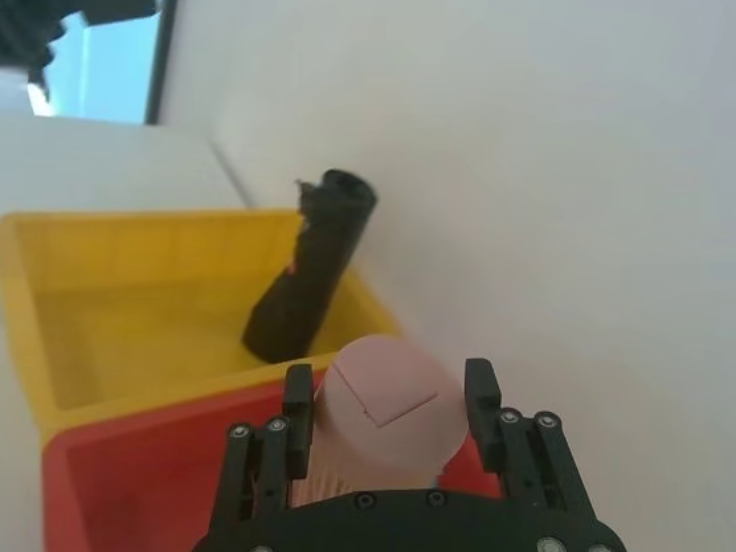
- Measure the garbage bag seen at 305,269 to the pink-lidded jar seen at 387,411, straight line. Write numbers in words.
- nine inches
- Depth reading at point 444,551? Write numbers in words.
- four inches
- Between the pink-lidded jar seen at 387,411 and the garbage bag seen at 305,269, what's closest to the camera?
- the pink-lidded jar
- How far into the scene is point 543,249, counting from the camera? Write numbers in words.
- twelve inches
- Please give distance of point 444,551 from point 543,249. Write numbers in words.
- nine inches
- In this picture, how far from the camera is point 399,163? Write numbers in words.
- sixteen inches
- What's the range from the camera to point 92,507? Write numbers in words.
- eleven inches
